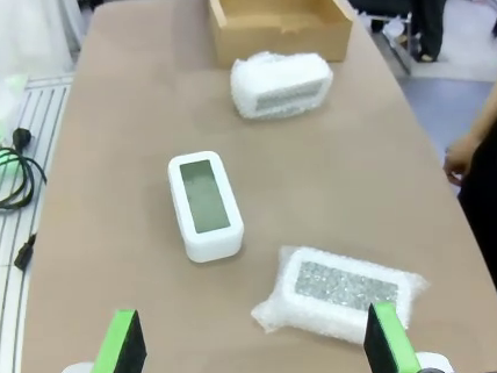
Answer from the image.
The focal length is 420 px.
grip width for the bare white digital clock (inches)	3
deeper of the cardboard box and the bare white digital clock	cardboard box
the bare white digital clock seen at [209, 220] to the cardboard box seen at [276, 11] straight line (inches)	23
